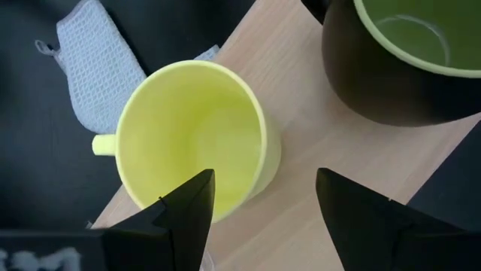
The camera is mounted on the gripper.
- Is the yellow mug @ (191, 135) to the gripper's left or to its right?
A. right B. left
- B.
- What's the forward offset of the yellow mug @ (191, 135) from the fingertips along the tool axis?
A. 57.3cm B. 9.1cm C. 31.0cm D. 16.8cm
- B.
